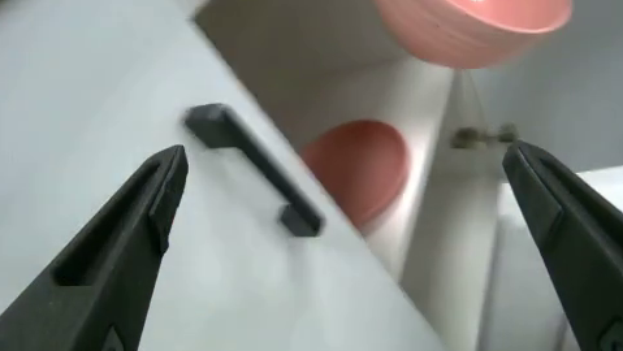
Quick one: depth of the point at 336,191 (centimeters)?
50.9
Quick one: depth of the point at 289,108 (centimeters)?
73.8
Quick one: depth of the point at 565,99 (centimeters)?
61.2
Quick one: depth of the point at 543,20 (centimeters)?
31.7
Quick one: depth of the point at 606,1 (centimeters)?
50.6
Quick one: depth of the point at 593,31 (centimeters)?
53.4
